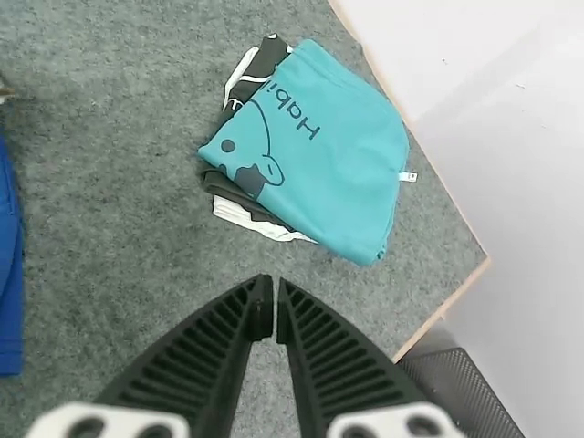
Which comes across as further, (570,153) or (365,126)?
(570,153)

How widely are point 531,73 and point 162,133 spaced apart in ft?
1.179

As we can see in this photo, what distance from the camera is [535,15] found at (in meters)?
0.389

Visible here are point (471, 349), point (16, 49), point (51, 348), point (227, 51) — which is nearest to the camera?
point (51, 348)

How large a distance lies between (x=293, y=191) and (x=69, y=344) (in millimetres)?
168

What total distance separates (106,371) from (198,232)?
0.108 m

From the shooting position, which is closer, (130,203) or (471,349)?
(130,203)

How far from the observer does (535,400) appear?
58.6 centimetres

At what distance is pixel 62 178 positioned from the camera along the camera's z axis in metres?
0.265

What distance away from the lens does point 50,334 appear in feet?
0.757

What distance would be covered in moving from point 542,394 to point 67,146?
0.645m

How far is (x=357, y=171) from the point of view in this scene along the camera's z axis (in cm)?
32.7

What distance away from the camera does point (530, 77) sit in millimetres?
415

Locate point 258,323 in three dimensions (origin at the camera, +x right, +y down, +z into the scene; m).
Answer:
(-0.012, 0.030, 0.120)

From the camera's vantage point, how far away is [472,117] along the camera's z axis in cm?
47.0

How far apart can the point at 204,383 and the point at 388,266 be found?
0.321 metres

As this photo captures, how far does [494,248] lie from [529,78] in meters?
0.209

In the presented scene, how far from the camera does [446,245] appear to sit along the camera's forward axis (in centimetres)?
45.0

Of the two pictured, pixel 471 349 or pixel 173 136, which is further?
pixel 471 349

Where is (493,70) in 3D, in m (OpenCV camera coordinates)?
(0.203, -0.156, 0.434)

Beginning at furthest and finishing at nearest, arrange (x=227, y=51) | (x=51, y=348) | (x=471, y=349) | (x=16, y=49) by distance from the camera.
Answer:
(x=471, y=349) → (x=227, y=51) → (x=16, y=49) → (x=51, y=348)

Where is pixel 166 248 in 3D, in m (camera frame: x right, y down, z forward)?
(-0.092, 0.020, 0.284)

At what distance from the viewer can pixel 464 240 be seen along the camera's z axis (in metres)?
0.471
